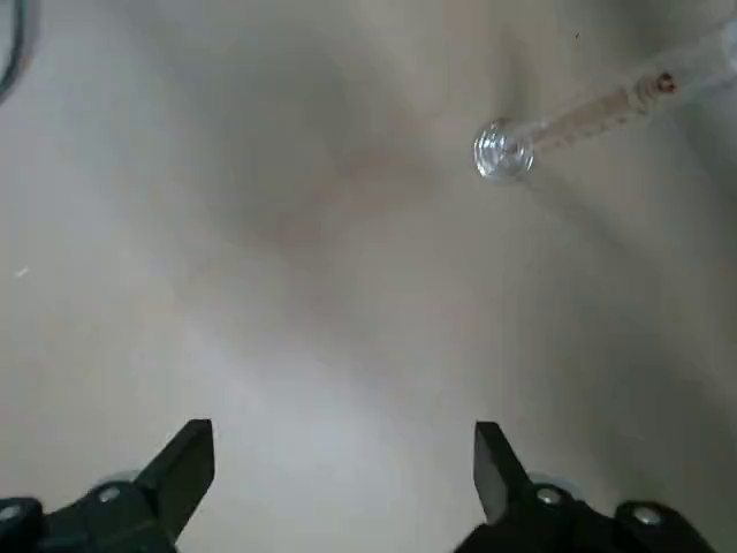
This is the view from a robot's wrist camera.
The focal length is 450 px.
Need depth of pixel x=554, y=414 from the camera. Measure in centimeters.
47.2 centimetres

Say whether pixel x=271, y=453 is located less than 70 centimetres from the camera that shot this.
Yep

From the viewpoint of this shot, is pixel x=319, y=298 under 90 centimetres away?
Yep

